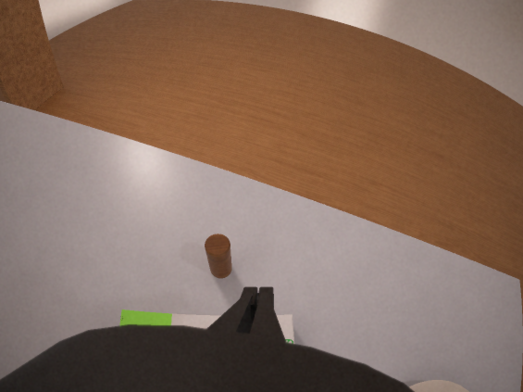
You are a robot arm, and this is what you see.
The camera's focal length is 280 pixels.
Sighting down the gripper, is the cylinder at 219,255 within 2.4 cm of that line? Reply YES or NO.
NO
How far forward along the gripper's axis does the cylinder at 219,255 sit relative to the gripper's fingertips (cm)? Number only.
7.3
